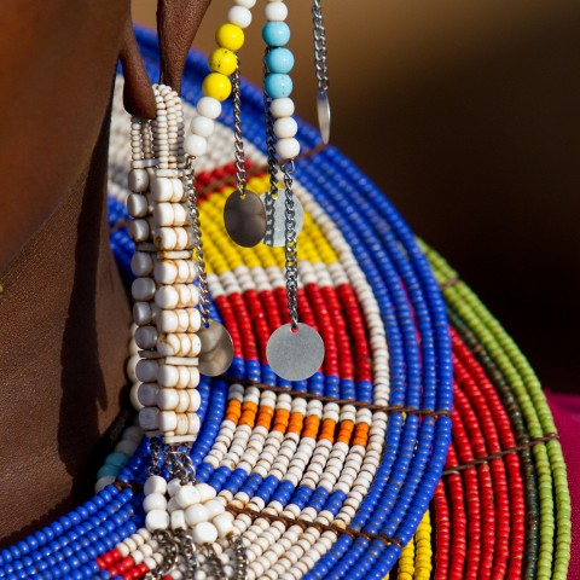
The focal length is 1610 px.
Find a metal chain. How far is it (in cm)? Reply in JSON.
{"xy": [197, 241], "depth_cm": 46.4}
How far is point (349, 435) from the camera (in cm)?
50.8
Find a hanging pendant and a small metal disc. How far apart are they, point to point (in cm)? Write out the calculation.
Hanging pendant: at (215, 349), depth ≈ 49.0 cm
Small metal disc: at (295, 352), depth ≈ 49.5 cm
Offset across the image ≈ 2.4 cm
Depth offset = 49.5 − 49.0 = 0.5 cm
Distance = √(offset across the image² + depth offset²) = √(2.4² + 0.5²) = 2.5 cm
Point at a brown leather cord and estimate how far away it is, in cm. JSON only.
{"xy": [341, 401], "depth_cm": 51.8}
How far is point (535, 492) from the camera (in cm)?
51.9
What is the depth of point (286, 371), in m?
0.494
